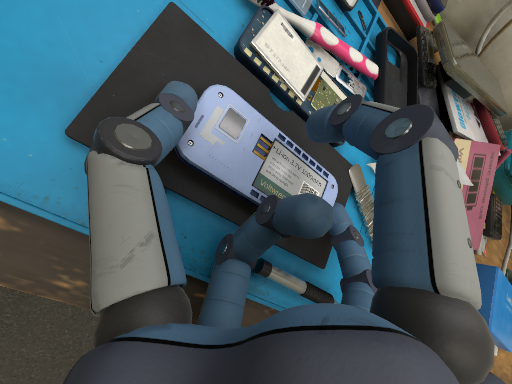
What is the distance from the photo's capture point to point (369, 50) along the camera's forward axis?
21.6 cm

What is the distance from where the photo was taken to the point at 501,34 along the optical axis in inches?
11.38

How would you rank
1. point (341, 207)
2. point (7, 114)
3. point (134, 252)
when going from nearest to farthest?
point (134, 252), point (7, 114), point (341, 207)

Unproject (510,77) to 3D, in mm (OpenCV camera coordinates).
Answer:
(391, -176, 325)

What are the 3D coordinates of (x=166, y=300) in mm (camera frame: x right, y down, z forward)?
(-19, 23, 45)

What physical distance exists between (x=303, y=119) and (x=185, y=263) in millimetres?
132

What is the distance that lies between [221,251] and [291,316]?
0.279 feet

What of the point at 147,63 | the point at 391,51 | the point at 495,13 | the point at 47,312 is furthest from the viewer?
the point at 47,312

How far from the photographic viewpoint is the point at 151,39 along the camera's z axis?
0.370 ft

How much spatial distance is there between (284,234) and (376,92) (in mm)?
187

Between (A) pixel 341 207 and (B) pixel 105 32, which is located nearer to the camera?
(B) pixel 105 32

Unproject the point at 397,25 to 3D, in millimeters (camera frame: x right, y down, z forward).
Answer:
(169, -198, 252)

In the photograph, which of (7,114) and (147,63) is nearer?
(7,114)

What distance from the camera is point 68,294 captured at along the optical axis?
0.319ft

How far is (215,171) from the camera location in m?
0.113

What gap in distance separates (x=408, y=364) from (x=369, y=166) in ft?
0.693

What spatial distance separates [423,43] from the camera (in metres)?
0.229

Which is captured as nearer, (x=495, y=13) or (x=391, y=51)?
(x=391, y=51)

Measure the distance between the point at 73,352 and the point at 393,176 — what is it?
1.009m

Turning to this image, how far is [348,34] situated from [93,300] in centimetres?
26.3

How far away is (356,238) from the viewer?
0.142 m

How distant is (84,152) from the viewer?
0.100 meters

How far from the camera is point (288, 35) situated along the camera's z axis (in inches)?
5.91
